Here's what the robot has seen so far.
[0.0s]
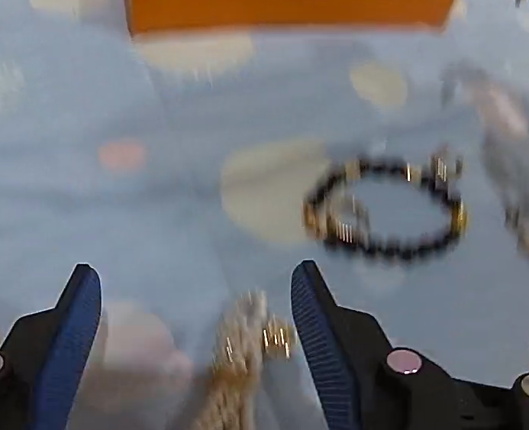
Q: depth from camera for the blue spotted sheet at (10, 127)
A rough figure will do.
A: 0.19m
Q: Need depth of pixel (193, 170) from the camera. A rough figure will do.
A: 0.19m
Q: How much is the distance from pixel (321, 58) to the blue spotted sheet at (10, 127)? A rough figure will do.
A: 0.16m
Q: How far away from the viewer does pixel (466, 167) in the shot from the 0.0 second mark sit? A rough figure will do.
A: 0.22m
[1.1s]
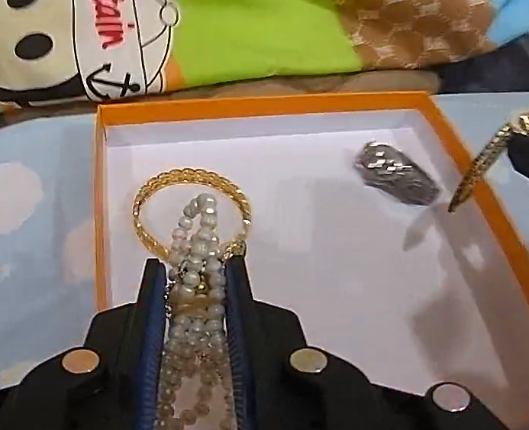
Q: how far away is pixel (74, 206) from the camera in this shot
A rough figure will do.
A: 0.23m
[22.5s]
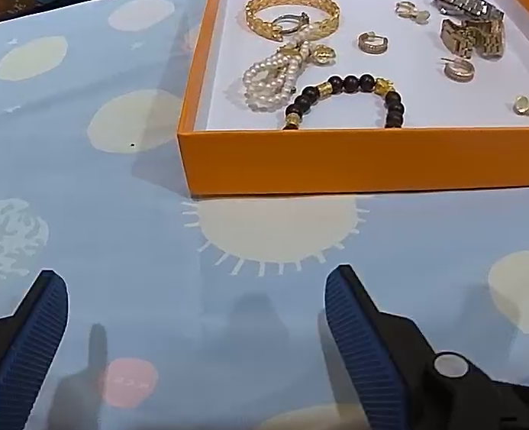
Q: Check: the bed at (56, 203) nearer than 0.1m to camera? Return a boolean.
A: False
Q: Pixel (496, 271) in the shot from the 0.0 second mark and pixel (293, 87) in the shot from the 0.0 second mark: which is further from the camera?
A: Pixel (293, 87) in the shot from the 0.0 second mark
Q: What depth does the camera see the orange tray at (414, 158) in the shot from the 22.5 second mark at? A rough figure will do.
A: 0.17m
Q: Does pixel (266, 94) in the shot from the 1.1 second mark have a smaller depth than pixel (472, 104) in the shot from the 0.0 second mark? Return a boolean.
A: False
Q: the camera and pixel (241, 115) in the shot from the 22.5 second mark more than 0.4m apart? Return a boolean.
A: False
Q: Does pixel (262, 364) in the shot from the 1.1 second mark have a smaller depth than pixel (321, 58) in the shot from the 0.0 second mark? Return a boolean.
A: True
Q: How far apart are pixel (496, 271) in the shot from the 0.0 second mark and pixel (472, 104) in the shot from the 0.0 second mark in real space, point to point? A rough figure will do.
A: 0.10m
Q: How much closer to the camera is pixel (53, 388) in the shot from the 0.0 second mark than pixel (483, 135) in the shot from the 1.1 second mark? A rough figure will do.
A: 0.24m
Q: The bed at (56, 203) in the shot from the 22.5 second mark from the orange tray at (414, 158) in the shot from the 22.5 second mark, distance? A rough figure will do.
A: 0.15m
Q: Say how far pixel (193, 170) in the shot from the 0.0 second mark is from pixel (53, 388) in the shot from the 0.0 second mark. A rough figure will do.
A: 0.13m
